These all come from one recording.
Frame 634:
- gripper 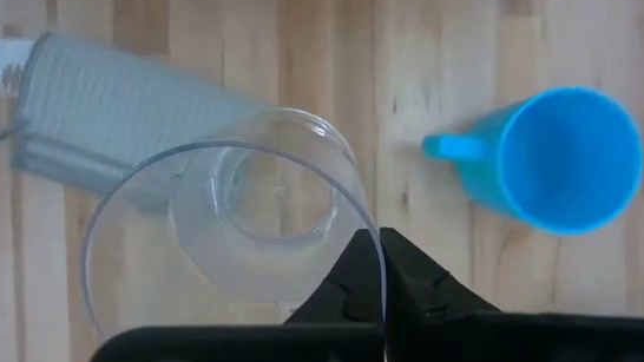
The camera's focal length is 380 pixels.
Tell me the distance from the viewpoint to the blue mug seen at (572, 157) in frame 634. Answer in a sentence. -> It's 26.7 cm away.
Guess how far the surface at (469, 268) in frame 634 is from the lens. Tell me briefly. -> Estimated at 31.2 cm.
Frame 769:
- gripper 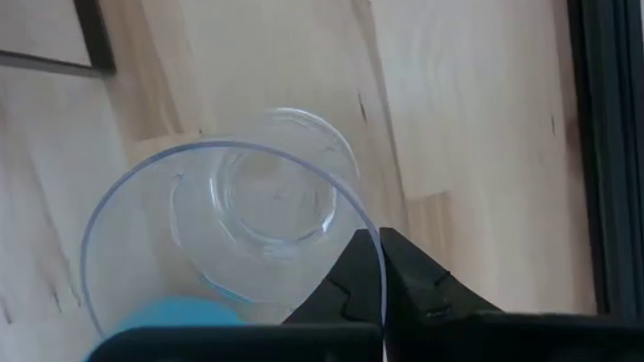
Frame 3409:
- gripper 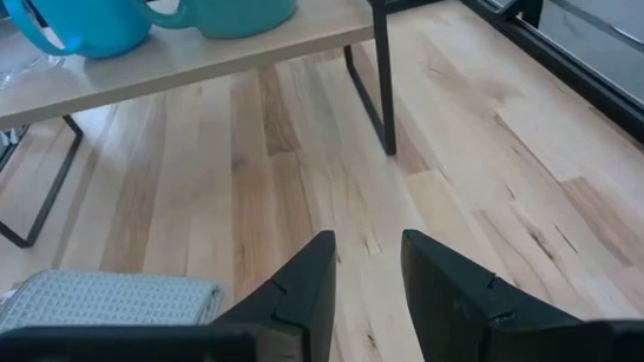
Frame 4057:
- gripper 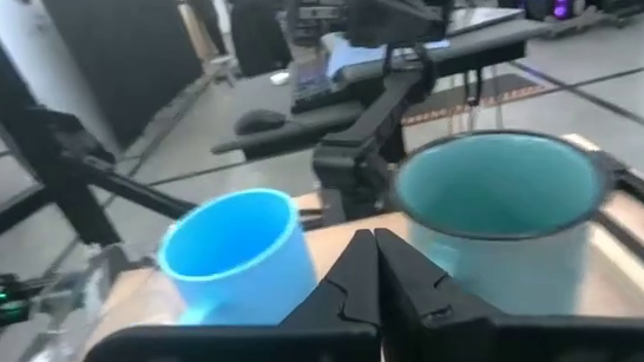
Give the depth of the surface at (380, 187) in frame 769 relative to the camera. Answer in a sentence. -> It's 19.4 cm away.
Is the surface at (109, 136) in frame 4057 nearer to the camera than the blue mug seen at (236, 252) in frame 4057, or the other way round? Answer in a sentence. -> That would be the blue mug seen at (236, 252) in frame 4057.
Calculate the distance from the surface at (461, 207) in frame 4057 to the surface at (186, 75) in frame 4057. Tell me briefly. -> Around 427.5 cm, point to point.
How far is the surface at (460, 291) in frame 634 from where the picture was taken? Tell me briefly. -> Looks like 6.9 cm.
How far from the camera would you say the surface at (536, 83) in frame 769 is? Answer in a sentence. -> Its depth is about 18.7 cm.
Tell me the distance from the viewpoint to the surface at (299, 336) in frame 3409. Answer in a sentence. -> The depth is 5.2 cm.
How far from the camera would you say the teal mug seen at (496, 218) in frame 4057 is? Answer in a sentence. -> That's 26.1 cm.
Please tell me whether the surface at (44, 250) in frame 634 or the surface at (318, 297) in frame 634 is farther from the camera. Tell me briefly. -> The surface at (44, 250) in frame 634, I'd say.
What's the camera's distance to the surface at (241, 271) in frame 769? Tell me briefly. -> About 18.2 cm from the camera.
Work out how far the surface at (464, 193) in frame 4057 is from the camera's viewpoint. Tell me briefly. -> About 26.0 cm.
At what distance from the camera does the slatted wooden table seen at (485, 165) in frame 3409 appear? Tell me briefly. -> 37.2 cm, roughly.
